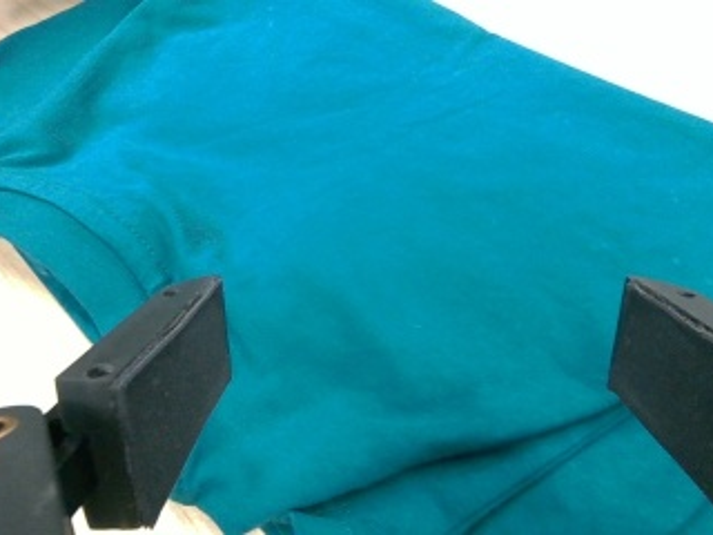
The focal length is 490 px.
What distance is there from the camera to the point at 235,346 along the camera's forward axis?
0.16 metres

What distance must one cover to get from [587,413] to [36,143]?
0.24 m

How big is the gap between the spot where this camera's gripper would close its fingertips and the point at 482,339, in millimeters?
50

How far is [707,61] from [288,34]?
0.690 ft

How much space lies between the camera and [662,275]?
0.521ft

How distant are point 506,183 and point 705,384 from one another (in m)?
0.13

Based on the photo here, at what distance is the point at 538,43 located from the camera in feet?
0.80

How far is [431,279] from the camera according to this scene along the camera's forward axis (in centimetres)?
16.5

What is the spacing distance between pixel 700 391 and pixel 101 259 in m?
0.18

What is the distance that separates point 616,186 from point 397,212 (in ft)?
0.28

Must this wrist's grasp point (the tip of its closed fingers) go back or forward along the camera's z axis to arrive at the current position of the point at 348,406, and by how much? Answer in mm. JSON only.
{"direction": "forward", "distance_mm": 33}

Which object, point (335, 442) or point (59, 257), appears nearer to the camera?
point (335, 442)

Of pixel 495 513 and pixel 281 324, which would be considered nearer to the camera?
pixel 495 513

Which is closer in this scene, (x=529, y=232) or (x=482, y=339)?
(x=482, y=339)

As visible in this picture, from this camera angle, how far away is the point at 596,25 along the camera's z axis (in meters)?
0.25

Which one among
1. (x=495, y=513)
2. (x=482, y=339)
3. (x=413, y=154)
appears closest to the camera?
(x=495, y=513)

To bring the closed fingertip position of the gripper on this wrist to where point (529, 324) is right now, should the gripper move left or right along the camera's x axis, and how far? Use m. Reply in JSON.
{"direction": "right", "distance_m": 0.042}

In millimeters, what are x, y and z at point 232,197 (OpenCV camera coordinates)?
(-48, -28, 193)

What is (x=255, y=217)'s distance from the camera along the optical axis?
0.19 metres

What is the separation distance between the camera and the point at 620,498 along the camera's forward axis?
4.77 inches

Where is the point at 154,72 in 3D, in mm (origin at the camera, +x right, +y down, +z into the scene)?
(-98, -96, 241)

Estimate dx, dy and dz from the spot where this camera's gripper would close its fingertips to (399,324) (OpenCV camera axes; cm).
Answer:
(0.1, 1.2, 4.5)

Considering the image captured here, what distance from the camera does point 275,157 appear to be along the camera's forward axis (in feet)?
0.66

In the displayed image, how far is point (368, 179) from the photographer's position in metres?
0.19

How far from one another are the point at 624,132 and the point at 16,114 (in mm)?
271

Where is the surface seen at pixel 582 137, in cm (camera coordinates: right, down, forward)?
(9.3, -5.4, 19.4)

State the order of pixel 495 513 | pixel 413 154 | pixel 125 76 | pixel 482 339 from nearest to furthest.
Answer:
pixel 495 513, pixel 482 339, pixel 413 154, pixel 125 76
